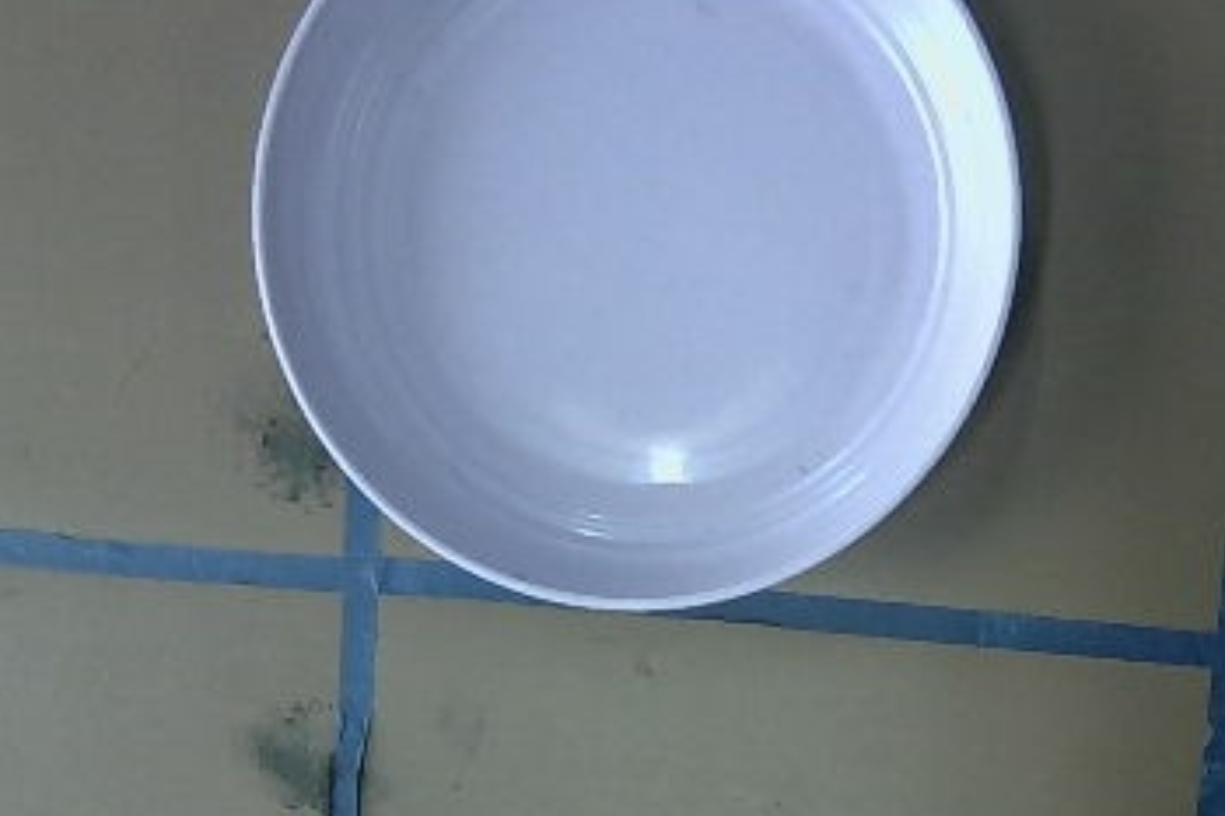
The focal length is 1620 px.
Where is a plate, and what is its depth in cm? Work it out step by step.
Position in the image: (638, 211)
Opposite edges: (253, 213), (1020, 213)
Size in pixels = 1020 - 253 = 767 px
Physical size ≈ 19.7 cm
Distance from the camera = focal length * physical size / size in pixels = 1620 * 19.7 / 767 = 41.6 cm
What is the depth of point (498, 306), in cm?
43.6
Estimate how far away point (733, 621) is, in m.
0.44
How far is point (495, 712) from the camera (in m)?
0.45
